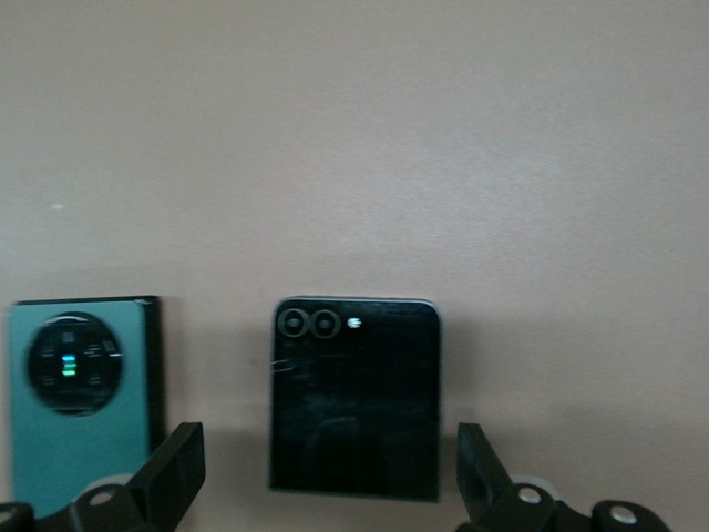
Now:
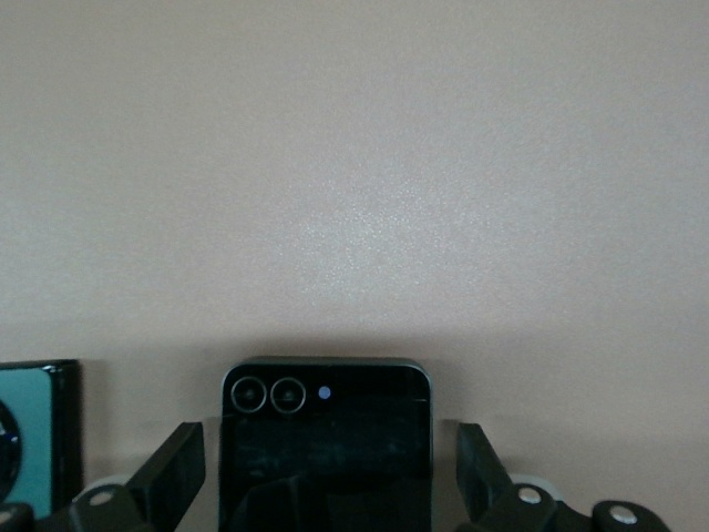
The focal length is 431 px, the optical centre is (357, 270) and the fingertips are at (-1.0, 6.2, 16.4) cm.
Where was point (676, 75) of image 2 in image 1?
[678, 46]
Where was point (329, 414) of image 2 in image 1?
[359, 341]
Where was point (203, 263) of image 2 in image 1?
[255, 219]
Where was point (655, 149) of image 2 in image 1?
[655, 115]
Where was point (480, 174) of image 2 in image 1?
[490, 141]
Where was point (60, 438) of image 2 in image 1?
[150, 358]
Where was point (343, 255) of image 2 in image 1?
[371, 212]
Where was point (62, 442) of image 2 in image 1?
[151, 362]
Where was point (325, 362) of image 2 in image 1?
[354, 300]
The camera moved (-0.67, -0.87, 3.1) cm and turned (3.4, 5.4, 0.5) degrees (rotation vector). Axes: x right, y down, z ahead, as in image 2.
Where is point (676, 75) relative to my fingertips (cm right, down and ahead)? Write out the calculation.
In image 1: (678, 46)
Lens distortion: small
Corrected for the turn = (678, 46) rotated by (-3.4, -5.4, -0.5) degrees = (610, 87)
Disparity in x = 610 − 676 = -66 px
Pixels from centre = 610 − 357 = 253 px
Depth = (focal length × move right − pixels from centre × move ahead) / disparity = (431 × (-0.67) − 253 × 3.1) / (-66) = (-288.77 − 784.3) / (-66) = -1073.07 / (-66) = 16.3 cm
Right of the camera = (x − centre x) × depth / focal length = (676 − 357) × 16.3 / 431 = 12.1 cm
Down from the camera = (y − centre y) × depth / focal length = (75 − 270) × 16.3 / 431 = -7.4 cm
Offset = (right, down, depth) − fingertips = (12.1, -7.4, 16.3) − (-1.0, 6.2, 16.4) = (13.1, -13.6, -0.1) cm
Is that point where the fingertips would close? no
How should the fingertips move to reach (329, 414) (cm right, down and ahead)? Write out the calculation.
In image 1: (359, 341)
Lens distortion: small
Corrected for the turn = (359, 341) rotated by (-3.4, -5.4, -0.5) degrees = (319, 368)
Disparity in y = 368 − 414 = -46 px
Pixels from centre = 368 − 270 = 98 px
Depth = (focal length × move down − pixels from centre × move ahead) / disparity = (431 × (-0.87) − 98 × 3.1) / (-46) = (-374.97 − 303.8) / (-46) = -678.77 / (-46) = 14.8 cm
Right of the camera = (x − centre x) × depth / focal length = (329 − 357) × 14.8 / 431 = -1.0 cm
Down from the camera = (y − centre y) × depth / focal length = (414 − 270) × 14.8 / 431 = 4.9 cm
Offset = (right, down, depth) − fingertips = (-1.0, 4.9, 14.8) − (-1.0, 6.2, 16.4) = (0.0, -1.3, -1.6) cm
Is that point where the fingertips would close? maybe
